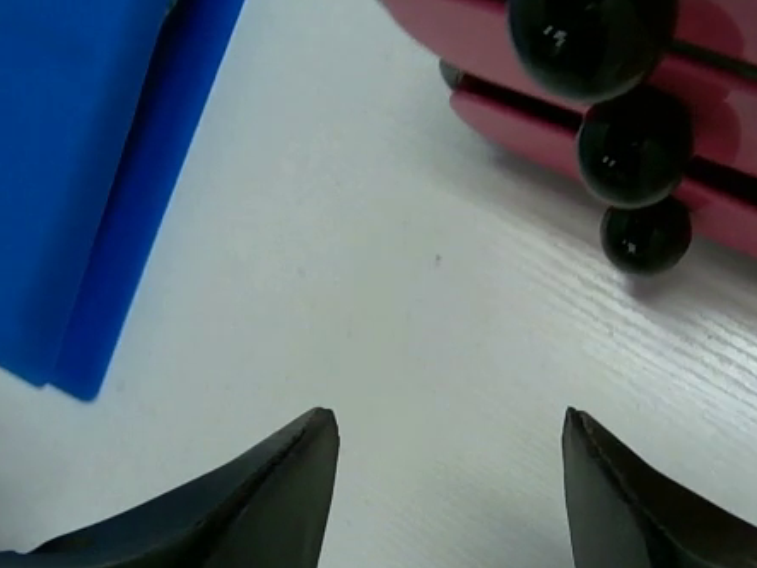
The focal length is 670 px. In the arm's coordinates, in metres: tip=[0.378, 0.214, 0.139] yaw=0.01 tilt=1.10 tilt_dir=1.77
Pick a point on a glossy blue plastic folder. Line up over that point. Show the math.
Glossy blue plastic folder: at (69, 93)
Where the gripper would land: (571, 446)
Offset right in the picture ≈ -0.268 m
Offset up in the picture ≈ 0.192 m
Picture right, in the arm's axes = (cos(yaw), sin(yaw)) = (cos(0.01), sin(0.01)) = (1.000, 0.010)
Picture up, in the arm's axes = (-sin(yaw), cos(yaw)) = (-0.010, 1.000)
Move = offset right * picture right + offset up * picture up = -0.268 * (1.000, 0.010) + 0.192 * (-0.010, 1.000) = (-0.270, 0.189) m
Goal = tip + move = (0.378, 0.214) + (-0.270, 0.189) = (0.108, 0.403) m
Length of the move = sqrt((-0.270)^2 + 0.189^2) = 0.330 m
Lined up already (within 0.02 m)? 0.330 >= 0.02, so no
